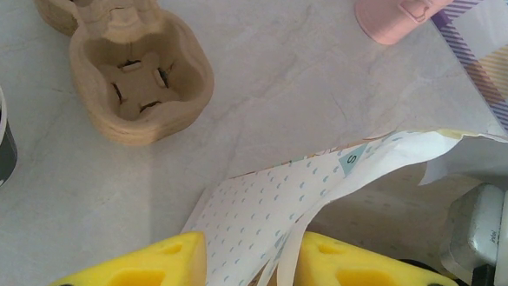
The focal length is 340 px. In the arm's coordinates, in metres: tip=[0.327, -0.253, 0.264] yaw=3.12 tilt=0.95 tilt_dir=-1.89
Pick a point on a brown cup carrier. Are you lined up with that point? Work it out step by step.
Brown cup carrier: pixel (142, 74)
Where the gripper would land, going straight down: (141, 269)
Error right in the image: about -0.025 m
Error up in the image: about 0.167 m
Image right, in the arm's axes = (cos(yaw), sin(yaw)) = (cos(3.12), sin(3.12)) = (-1.000, 0.022)
Image up, in the arm's axes = (-sin(yaw), cos(yaw)) = (-0.022, -1.000)
Move = error right * image right + error up * image up = -0.025 * (-1.000, 0.022) + 0.167 * (-0.022, -1.000) = (0.021, -0.168) m
Target = tip + move = (0.327, -0.253) + (0.021, -0.168) = (0.348, -0.421) m
Distance to move = sqrt(0.021^2 + (-0.168)^2) = 0.169 m
Lined up (within 0.02 m)? 0.169 >= 0.02, so no
